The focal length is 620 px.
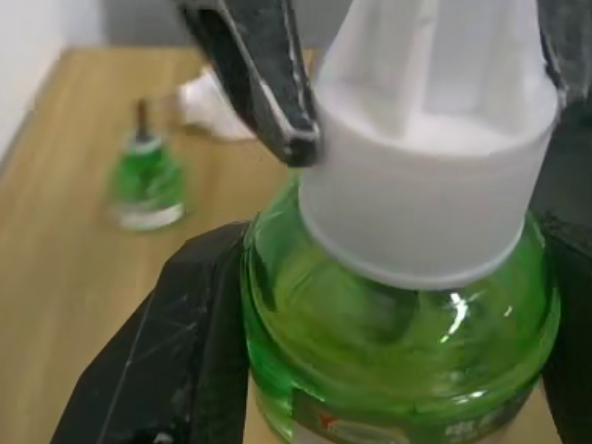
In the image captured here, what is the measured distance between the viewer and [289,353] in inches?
2.87

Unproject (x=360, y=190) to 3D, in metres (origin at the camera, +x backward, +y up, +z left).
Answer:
(-0.061, 0.003, -0.006)

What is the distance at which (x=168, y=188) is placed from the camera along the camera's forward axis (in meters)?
0.366

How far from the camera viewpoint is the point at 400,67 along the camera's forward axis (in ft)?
0.188

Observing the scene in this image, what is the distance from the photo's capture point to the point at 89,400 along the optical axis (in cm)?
6.3

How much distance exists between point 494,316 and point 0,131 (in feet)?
1.395

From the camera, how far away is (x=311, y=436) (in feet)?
0.255

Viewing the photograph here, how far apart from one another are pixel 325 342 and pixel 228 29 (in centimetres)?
3.6

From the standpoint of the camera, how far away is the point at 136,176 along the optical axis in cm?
35.4

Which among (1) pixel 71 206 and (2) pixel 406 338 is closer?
(2) pixel 406 338

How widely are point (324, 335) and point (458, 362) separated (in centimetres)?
1.5

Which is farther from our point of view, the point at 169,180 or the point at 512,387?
the point at 169,180

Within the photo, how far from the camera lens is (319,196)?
0.067 m

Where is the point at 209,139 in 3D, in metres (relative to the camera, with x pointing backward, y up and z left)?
(-0.453, 0.060, 0.063)

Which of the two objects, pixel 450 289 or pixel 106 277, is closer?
pixel 450 289

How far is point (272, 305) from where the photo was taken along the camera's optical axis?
7.4cm

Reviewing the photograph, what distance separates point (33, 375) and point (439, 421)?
270 mm

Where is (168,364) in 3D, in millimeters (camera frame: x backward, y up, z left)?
(-64, -14, 13)

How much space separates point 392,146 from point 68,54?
565mm

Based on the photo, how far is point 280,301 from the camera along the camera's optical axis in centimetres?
7.4
